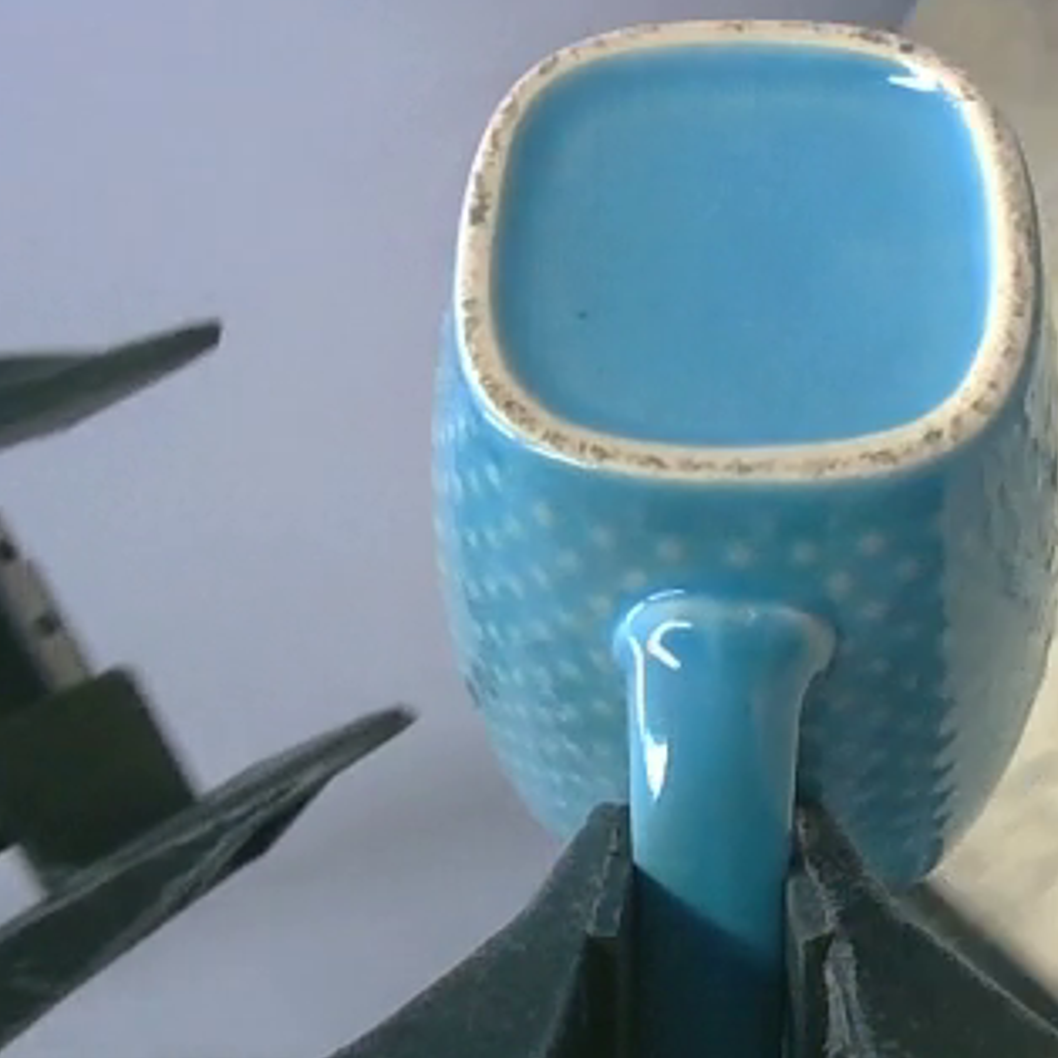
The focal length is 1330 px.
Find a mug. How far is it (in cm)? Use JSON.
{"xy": [749, 449], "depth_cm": 11.2}
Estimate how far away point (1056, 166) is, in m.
0.547
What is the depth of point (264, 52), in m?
0.555
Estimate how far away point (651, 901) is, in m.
0.121
